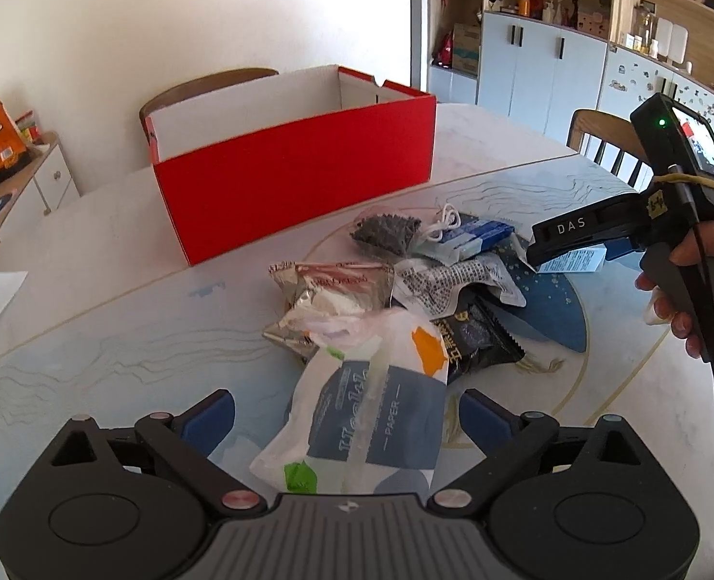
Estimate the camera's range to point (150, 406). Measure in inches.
Depth: 8.3 in.
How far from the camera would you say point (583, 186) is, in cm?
It's 42.2 cm away.
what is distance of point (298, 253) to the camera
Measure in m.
The camera is 0.318 m from point (298, 253).
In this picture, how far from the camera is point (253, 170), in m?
Point (253, 170) sits about 0.283 m away.
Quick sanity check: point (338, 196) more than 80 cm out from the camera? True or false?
False.
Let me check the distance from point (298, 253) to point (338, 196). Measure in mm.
My estimate is 78 mm.
